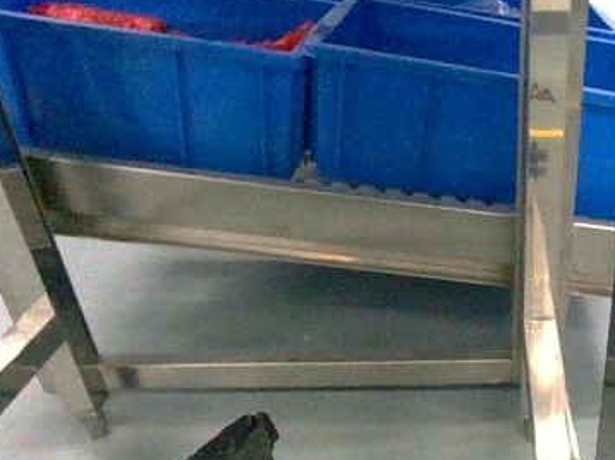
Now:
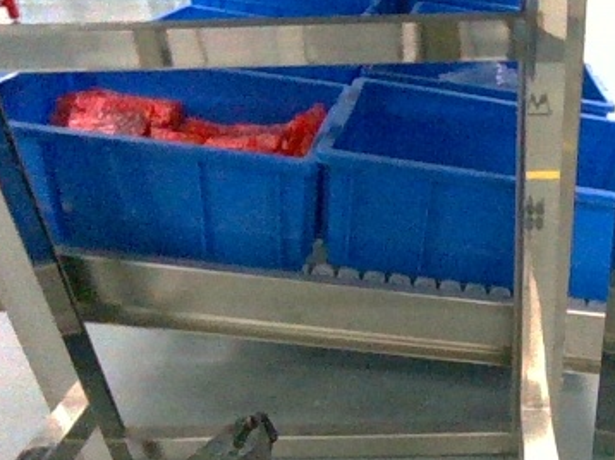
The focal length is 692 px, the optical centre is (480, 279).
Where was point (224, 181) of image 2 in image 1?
[203, 75]
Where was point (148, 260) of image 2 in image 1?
[121, 162]
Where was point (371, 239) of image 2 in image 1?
[364, 146]
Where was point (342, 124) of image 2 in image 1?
[334, 26]
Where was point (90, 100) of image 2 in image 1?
[64, 11]
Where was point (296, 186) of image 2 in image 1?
[282, 82]
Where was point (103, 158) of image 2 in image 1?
[72, 49]
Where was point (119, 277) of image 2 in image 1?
[90, 182]
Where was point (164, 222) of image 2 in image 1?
[139, 124]
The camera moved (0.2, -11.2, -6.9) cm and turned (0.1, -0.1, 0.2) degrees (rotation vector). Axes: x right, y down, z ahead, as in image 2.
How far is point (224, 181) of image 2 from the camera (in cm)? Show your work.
Match in image 1: (203, 75)
Lens distortion: small
Without the rotation = (203, 75) rotated by (-0.1, 0.1, -0.2) degrees = (204, 77)
Shift in y = 77 - 181 = -104 px
Pixels from centre = 77 - 279 = -202 px
Depth = (focal length * move down - pixels from centre * move ahead) / shift = (692 * (-11.2) - (-202) * (-6.9)) / (-104) = (-7750.4 - 1393.8) / (-104) = -9144.2 / (-104) = 87.9 cm
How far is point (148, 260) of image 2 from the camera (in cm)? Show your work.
Match in image 1: (121, 162)
Lens distortion: small
Without the rotation = (121, 162) rotated by (-0.1, 0.1, -0.2) degrees = (122, 165)
Shift in y = 165 - 260 = -95 px
Pixels from centre = 165 - 279 = -114 px
Depth = (focal length * move down - pixels from centre * move ahead) / shift = (692 * (-11.2) - (-114) * (-6.9)) / (-95) = (-7750.4 - 786.6) / (-95) = -8537 / (-95) = 89.9 cm
